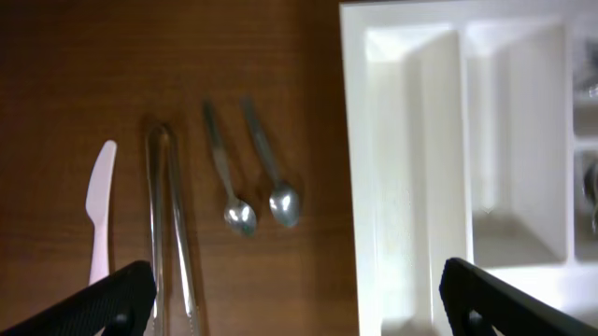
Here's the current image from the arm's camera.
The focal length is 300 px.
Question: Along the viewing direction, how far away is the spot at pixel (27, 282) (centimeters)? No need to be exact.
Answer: 30

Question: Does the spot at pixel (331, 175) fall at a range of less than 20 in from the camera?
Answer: Yes.

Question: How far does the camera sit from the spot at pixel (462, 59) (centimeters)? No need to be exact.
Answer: 23

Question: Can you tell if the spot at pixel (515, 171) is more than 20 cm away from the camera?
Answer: Yes.

